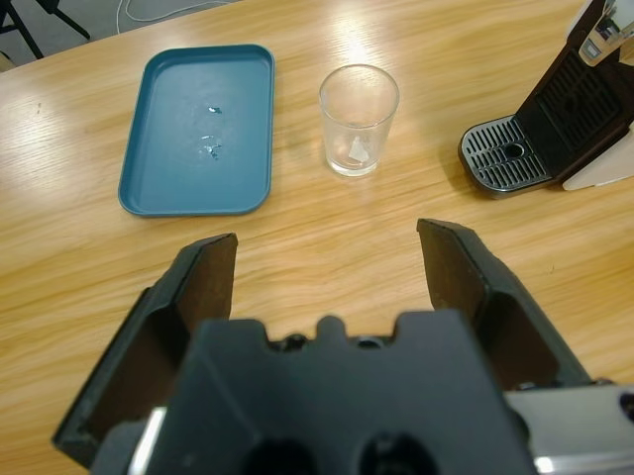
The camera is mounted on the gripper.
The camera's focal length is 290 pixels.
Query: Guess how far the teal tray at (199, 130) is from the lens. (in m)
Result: Approximately 0.357 m.
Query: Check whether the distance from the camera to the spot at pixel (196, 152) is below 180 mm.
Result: No
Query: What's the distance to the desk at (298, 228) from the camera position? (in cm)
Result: Approximately 31.9 cm.
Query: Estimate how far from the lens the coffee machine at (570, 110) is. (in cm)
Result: 25.5 cm or so.
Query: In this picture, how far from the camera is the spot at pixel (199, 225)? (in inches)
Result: Somewhere near 12.8 in.
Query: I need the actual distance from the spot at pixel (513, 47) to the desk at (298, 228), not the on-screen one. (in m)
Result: I'd say 0.376 m.
